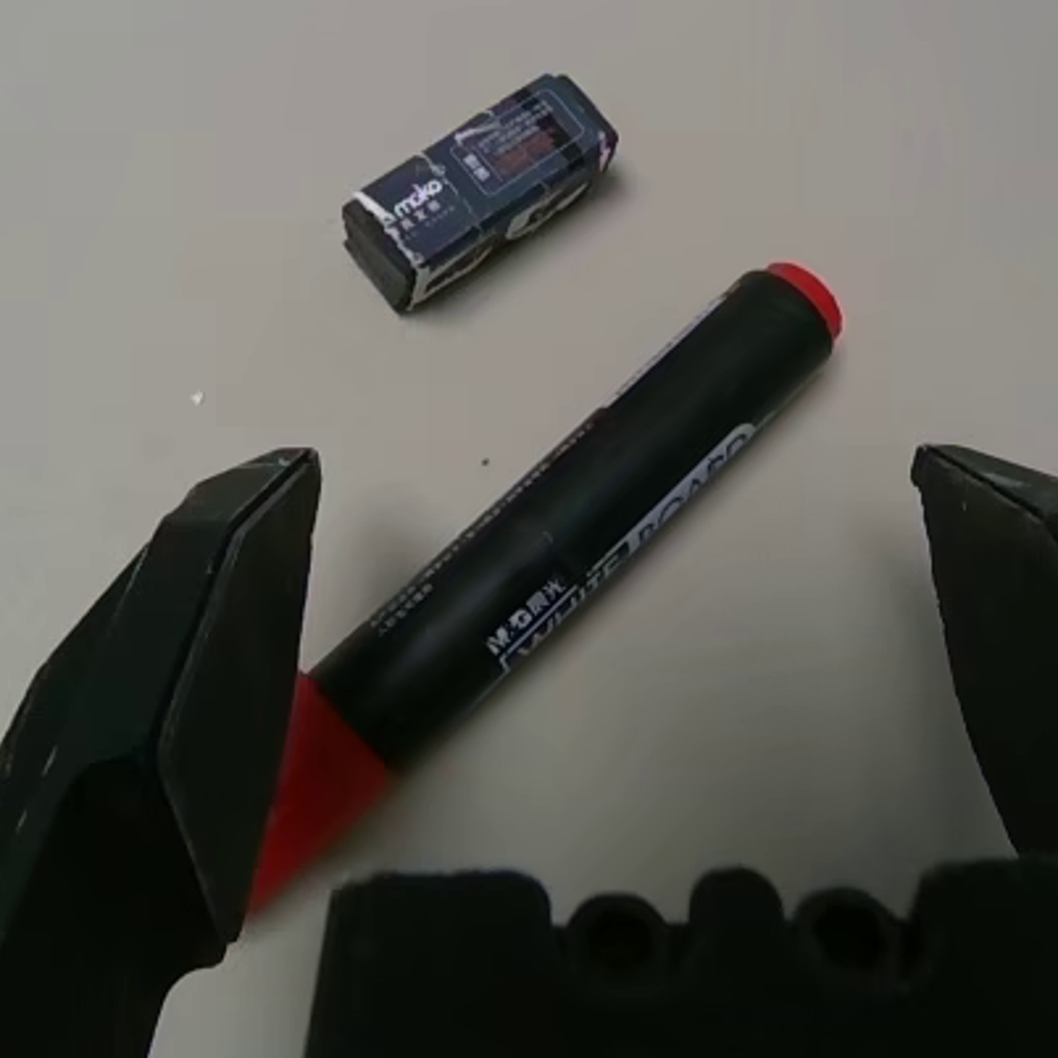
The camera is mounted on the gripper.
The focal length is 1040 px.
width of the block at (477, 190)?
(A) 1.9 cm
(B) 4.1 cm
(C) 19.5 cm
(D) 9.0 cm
A

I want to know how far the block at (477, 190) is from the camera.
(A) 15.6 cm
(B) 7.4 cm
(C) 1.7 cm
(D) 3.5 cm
A

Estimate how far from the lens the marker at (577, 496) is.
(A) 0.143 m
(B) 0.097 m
A

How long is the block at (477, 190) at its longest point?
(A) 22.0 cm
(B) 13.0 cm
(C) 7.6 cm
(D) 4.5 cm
D

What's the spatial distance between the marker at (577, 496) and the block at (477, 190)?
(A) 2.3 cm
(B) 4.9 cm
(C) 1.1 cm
B

